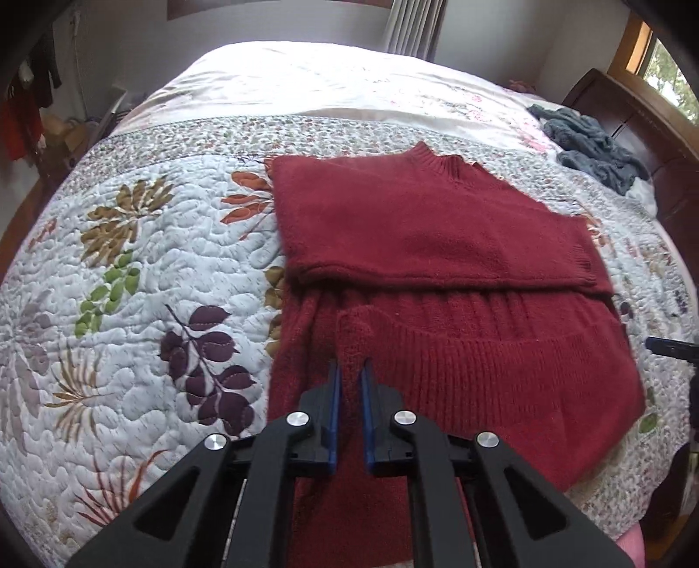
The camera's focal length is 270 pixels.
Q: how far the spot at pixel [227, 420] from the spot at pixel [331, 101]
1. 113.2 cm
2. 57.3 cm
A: 2.
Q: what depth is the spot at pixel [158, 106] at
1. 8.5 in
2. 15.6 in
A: 2.
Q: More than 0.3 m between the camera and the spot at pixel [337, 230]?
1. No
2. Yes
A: 1.
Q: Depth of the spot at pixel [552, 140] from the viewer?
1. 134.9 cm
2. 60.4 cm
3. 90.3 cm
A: 2.
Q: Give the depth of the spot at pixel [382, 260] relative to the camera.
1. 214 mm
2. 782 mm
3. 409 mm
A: 1.
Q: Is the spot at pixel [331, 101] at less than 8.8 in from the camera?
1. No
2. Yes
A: 1.
